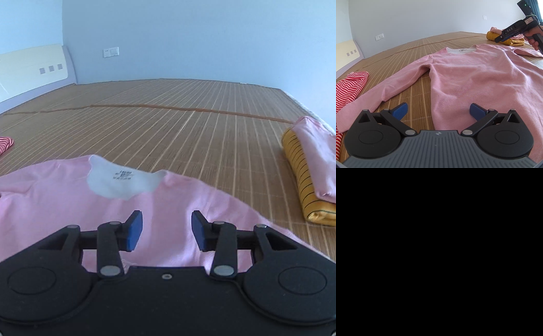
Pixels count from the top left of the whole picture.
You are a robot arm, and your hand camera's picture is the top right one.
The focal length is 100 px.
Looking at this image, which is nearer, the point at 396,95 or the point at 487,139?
the point at 487,139

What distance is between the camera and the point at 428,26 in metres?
1.527

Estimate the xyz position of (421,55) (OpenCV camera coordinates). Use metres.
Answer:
(-0.089, -0.127, 0.472)

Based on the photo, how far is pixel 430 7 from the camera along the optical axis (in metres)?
1.342

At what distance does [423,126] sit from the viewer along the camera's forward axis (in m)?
0.143

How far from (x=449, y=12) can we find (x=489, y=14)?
3.020ft

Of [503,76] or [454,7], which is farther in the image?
[454,7]

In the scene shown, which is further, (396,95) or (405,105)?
(396,95)

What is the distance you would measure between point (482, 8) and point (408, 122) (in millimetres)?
2273

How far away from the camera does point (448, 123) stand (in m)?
0.134

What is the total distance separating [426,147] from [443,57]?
1.151 feet

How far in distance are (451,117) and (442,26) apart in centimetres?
176.8

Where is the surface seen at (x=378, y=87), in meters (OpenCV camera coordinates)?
(-0.174, 0.020, 0.240)

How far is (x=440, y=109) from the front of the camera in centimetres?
15.5

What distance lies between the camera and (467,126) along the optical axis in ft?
0.399

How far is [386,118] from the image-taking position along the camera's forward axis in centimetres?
7.2

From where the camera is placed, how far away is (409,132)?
0.058m
